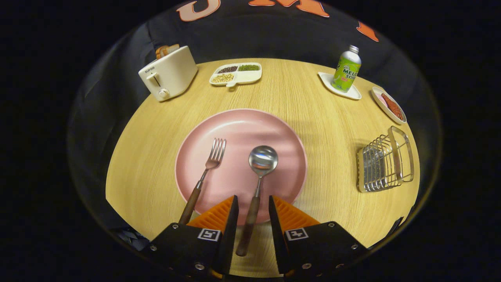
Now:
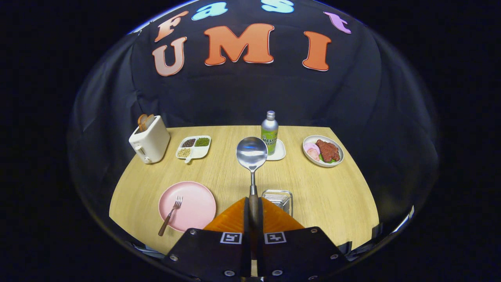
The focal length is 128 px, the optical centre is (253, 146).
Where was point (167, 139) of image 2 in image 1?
[194, 71]
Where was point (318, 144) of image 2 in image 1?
[384, 97]
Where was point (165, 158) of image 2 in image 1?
[191, 89]
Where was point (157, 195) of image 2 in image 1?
[177, 141]
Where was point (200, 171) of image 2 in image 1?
[253, 98]
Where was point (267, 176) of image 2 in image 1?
[351, 116]
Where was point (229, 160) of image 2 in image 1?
[295, 88]
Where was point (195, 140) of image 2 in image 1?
[237, 67]
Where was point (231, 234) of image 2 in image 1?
on the gripper
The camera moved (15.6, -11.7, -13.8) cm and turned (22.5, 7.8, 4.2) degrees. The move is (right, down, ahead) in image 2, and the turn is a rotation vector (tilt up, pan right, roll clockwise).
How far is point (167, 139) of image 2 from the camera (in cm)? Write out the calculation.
Same point in image 1: (194, 71)
Lens distortion: too large to triangulate
Depth by eye ≈ 57.4 cm
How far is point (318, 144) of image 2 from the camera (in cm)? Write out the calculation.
Same point in image 1: (384, 97)
Lens distortion: too large to triangulate
Depth by eye ≈ 50.9 cm
